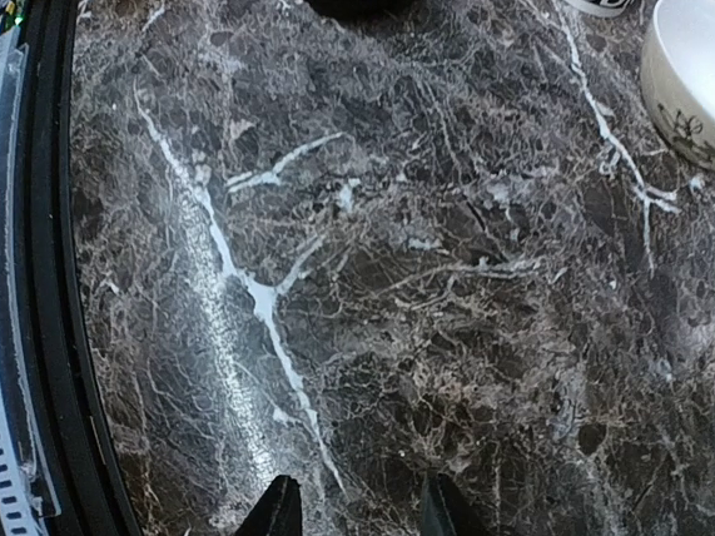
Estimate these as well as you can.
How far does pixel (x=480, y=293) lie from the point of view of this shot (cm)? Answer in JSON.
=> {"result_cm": 20.1}
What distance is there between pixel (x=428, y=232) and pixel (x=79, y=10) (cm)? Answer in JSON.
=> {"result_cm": 38.1}
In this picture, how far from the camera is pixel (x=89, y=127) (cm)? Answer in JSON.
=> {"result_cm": 25.2}
